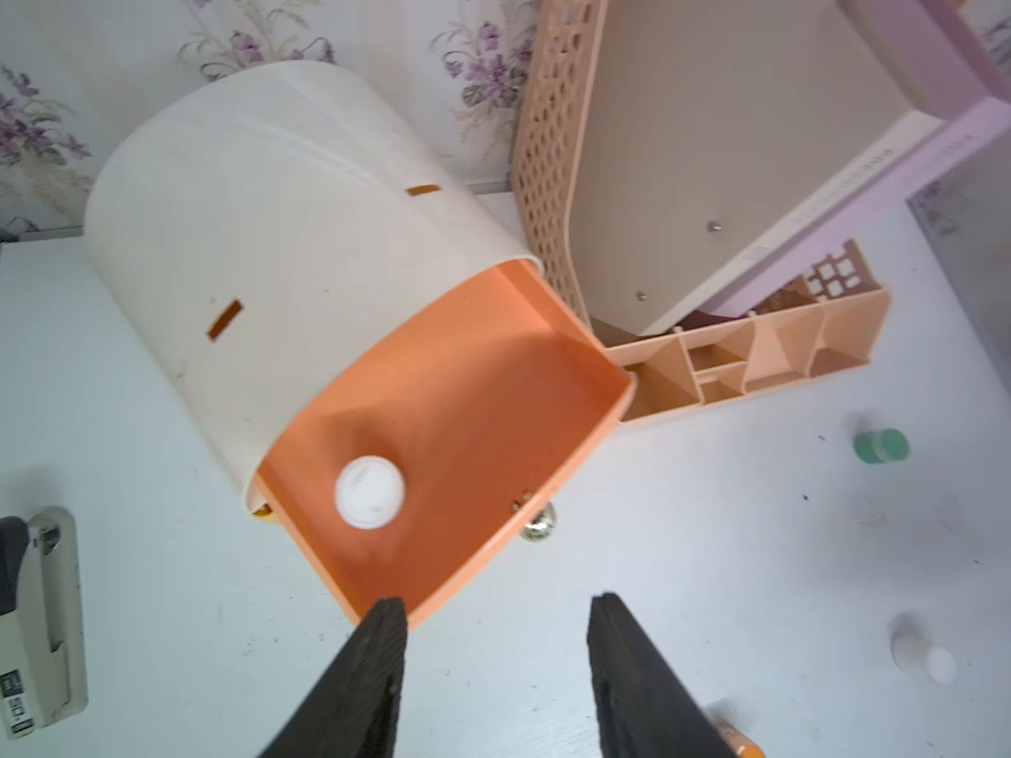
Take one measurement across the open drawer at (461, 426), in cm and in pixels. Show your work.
Physical size ≈ 18.9 cm
Endpoints: (311, 563), (578, 321)
Apparent size = sqrt((578 - 311)^2 + (563 - 321)^2) = 360 px
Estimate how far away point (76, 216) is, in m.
0.457
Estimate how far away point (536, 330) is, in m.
0.280
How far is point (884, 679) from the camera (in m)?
0.419
